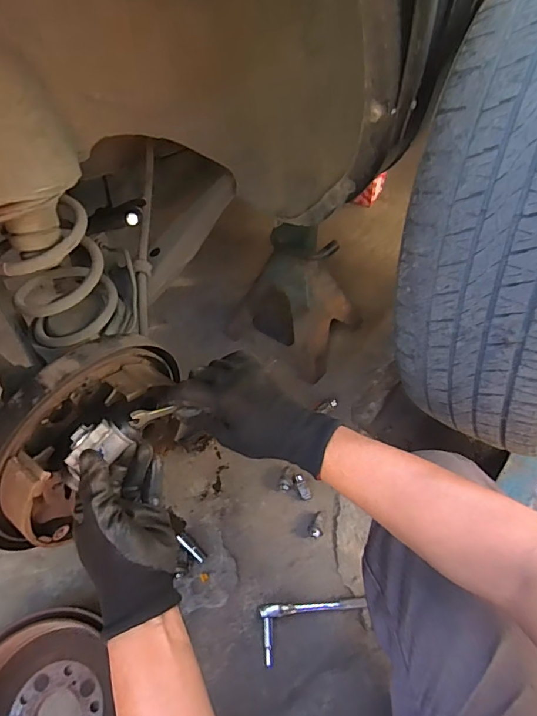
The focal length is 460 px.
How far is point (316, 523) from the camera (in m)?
0.812
